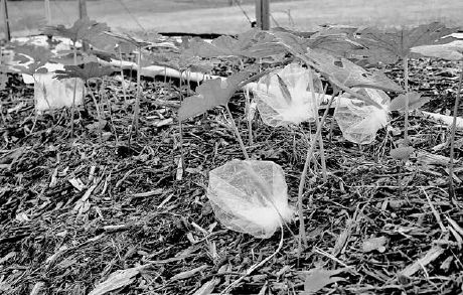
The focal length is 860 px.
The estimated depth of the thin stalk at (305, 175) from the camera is 1.48 metres.
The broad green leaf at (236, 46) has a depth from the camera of 1.59 metres.
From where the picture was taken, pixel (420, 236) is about 1.36 metres away.
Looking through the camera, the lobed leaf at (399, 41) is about 1.43 metres away.
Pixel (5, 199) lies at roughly 1.93 metres from the camera.
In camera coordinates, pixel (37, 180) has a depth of 1.98 metres.
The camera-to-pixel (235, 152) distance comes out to 1.82 metres.
